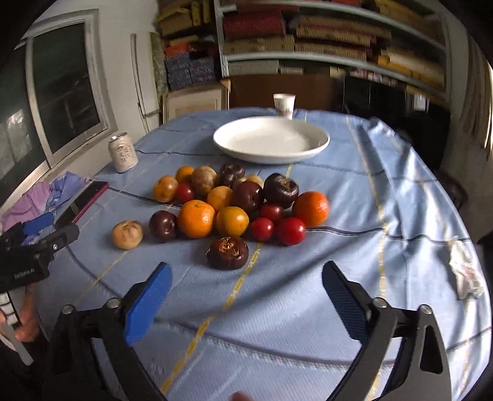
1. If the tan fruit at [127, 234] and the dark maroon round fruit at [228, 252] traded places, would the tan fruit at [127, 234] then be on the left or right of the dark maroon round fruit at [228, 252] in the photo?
right
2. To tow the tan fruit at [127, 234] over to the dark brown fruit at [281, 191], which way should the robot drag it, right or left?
right
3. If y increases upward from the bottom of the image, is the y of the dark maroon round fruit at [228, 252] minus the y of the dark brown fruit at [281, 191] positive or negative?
negative
